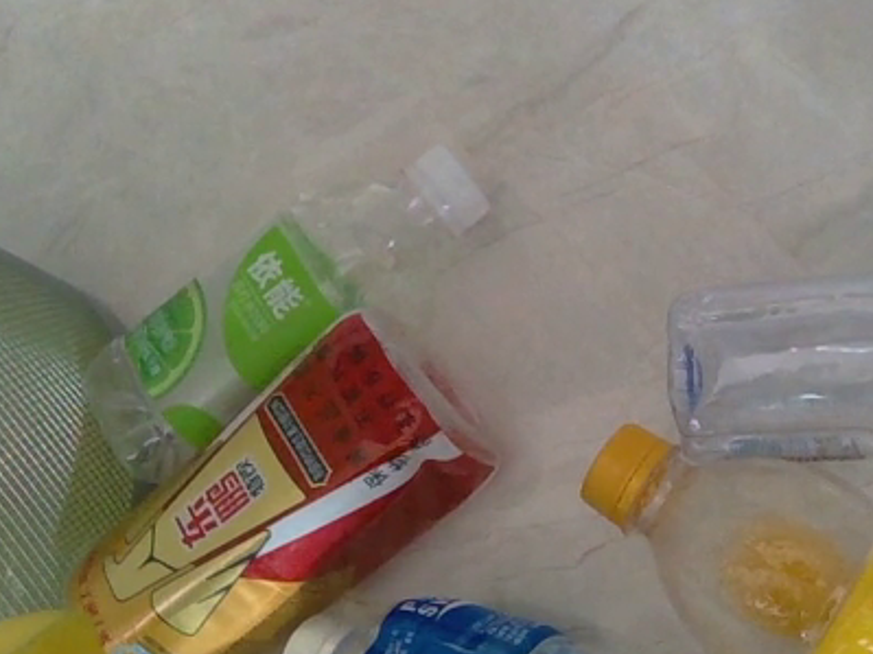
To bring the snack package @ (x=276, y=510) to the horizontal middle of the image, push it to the right.
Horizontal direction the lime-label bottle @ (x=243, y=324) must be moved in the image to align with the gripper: right.
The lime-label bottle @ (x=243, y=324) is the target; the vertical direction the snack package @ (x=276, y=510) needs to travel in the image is up.
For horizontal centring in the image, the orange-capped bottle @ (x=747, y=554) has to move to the left.
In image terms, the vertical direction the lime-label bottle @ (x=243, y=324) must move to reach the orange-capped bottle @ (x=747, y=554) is down.
